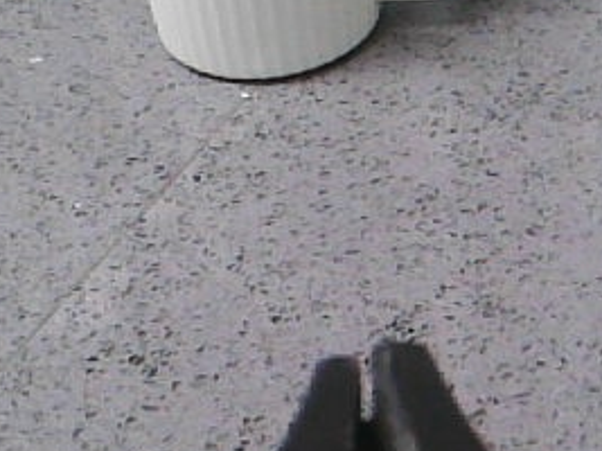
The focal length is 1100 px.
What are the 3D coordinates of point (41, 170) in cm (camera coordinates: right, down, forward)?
(-7.4, -1.6, 32.2)

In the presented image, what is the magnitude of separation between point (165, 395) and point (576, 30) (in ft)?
0.582

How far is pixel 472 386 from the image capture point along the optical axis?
24.4cm

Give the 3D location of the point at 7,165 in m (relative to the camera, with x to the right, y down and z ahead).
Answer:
(-0.085, -0.018, 0.326)

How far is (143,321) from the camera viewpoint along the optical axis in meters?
0.271

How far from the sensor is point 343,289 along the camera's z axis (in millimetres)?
271

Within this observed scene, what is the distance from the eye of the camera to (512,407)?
23.9 centimetres

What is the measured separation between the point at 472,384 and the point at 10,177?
151 millimetres

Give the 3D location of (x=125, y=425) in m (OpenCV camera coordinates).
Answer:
(-0.038, 0.043, 0.249)

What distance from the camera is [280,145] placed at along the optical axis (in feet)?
1.038

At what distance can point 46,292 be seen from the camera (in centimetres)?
28.4

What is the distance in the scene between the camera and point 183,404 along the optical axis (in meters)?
0.251

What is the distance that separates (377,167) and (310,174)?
0.019 m

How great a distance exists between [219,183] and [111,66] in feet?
0.250

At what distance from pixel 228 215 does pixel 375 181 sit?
4.1cm

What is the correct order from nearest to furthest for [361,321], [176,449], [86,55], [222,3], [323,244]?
[176,449]
[361,321]
[323,244]
[222,3]
[86,55]

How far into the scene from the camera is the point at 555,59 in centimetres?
33.2

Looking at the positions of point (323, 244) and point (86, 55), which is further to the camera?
point (86, 55)

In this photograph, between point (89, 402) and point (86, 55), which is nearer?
point (89, 402)

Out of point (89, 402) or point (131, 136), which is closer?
point (89, 402)

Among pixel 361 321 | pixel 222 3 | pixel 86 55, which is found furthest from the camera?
pixel 86 55

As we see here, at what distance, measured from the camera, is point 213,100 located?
1.109ft

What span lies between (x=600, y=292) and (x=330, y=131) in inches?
3.78
